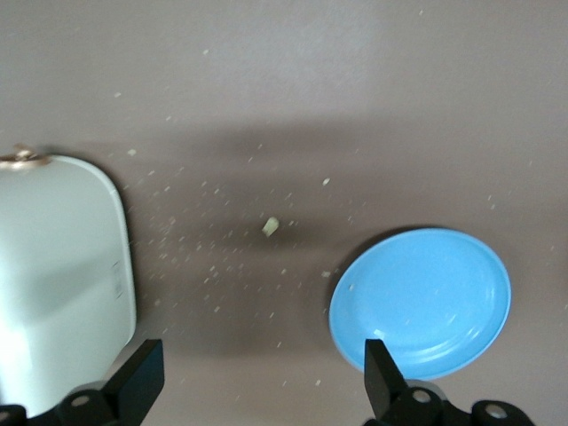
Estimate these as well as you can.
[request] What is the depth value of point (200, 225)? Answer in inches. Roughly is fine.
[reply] ~15 inches
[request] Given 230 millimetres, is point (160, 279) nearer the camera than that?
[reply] nope
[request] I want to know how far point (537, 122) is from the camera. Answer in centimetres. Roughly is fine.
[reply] ~33 centimetres
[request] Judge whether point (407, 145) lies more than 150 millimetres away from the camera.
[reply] yep
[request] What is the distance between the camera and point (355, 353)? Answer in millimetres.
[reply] ~409 millimetres
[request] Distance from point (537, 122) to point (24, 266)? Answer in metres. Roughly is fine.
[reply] ~0.45 metres
